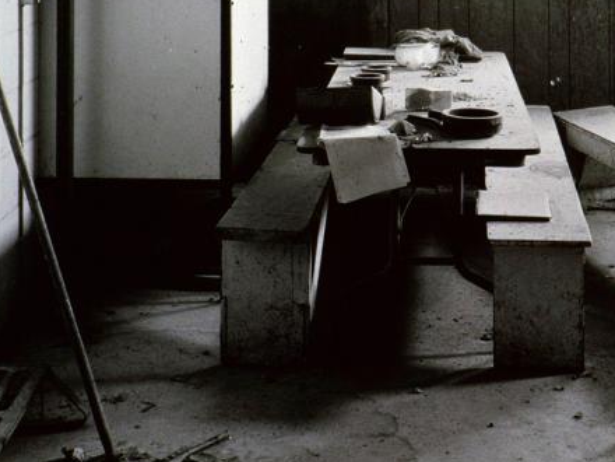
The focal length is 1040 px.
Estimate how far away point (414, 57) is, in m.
4.117
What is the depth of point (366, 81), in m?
3.490
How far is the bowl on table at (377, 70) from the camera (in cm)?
396.1
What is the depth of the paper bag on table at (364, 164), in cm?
271.7
